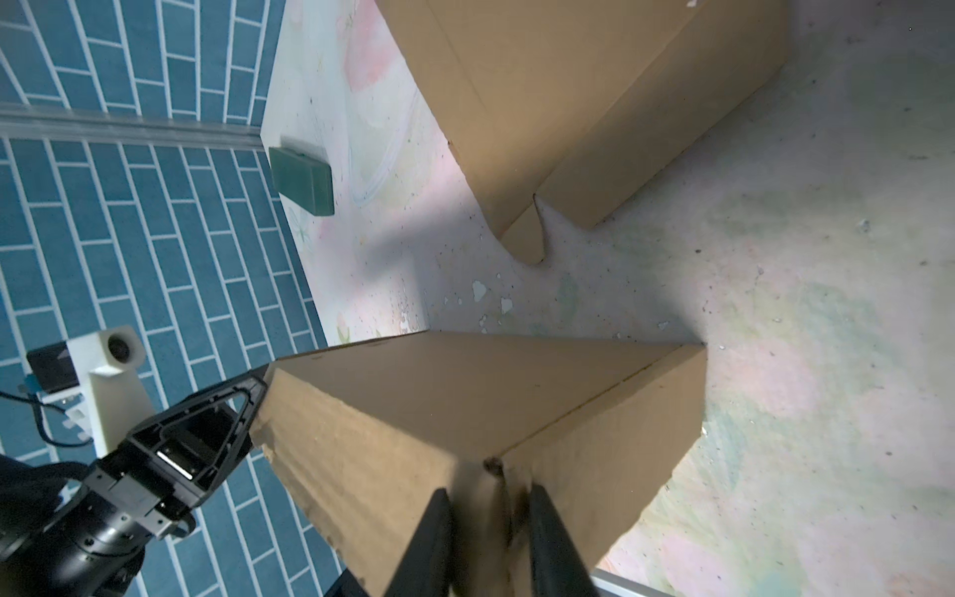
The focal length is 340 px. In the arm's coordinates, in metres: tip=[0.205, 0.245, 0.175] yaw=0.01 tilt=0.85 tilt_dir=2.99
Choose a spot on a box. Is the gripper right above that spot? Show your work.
Box: pixel (389, 419)
Spot straight below the gripper: (650, 369)
Offset right in the picture ≈ -0.044 m
Offset up in the picture ≈ 0.005 m (measured parallel to the ground, though from here the point appears below the landing spot)
Picture right, in the arm's axes = (cos(yaw), sin(yaw)) = (cos(0.01), sin(0.01)) = (1.000, 0.010)
Picture up, in the arm's axes = (-sin(yaw), cos(yaw)) = (-0.010, 1.000)
Move = offset right * picture right + offset up * picture up = -0.044 * (1.000, 0.010) + 0.005 * (-0.010, 1.000) = (-0.044, 0.005) m
Goal = tip + move = (0.205, 0.245) + (-0.044, 0.005) = (0.161, 0.250) m
Distance to move = sqrt((-0.044)^2 + 0.005^2) = 0.044 m
Lined up (within 0.02 m)? 0.044 >= 0.02, so no
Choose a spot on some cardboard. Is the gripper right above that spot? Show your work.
Cardboard: pixel (572, 92)
Spot straight below the gripper: (650, 369)
Offset right in the picture ≈ -0.089 m
Offset up in the picture ≈ 0.129 m
Picture right, in the arm's axes = (cos(yaw), sin(yaw)) = (cos(0.01), sin(0.01)) = (1.000, 0.010)
Picture up, in the arm's axes = (-sin(yaw), cos(yaw)) = (-0.010, 1.000)
Move = offset right * picture right + offset up * picture up = -0.089 * (1.000, 0.010) + 0.129 * (-0.010, 1.000) = (-0.090, 0.128) m
Goal = tip + move = (0.205, 0.245) + (-0.090, 0.128) = (0.115, 0.373) m
Distance to move = sqrt((-0.090)^2 + 0.128^2) = 0.156 m
Lined up (within 0.02 m)? 0.156 >= 0.02, so no
